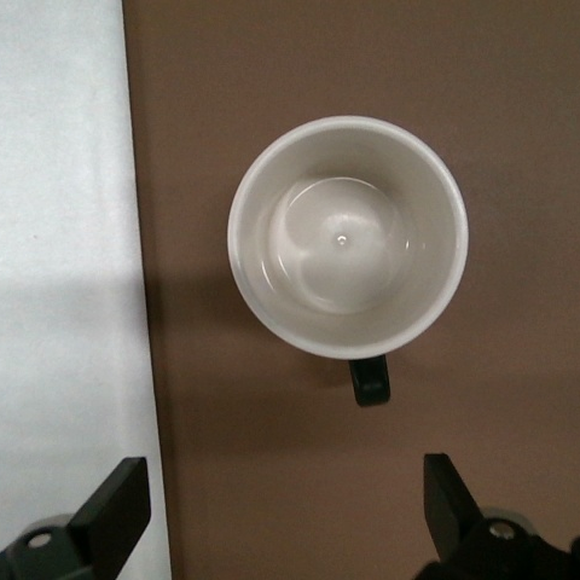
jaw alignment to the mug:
right 29 mm, up 84 mm
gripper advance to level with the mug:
115 mm
